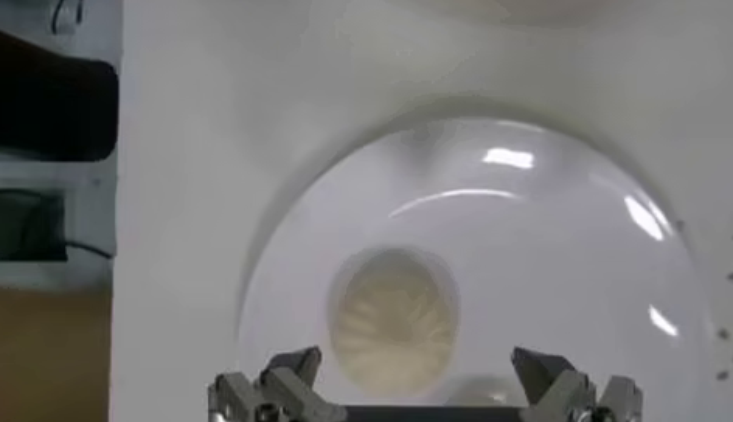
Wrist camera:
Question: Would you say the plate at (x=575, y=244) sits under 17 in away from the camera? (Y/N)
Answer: Y.

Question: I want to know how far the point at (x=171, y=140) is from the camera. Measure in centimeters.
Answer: It's 36 cm away.

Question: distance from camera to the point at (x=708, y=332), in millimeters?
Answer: Maybe 329 mm.

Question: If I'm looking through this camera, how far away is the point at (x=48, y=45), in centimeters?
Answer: Approximately 95 cm.

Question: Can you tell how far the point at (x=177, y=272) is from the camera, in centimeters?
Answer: Depth: 34 cm.

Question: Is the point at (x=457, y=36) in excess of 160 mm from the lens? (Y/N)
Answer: Y.

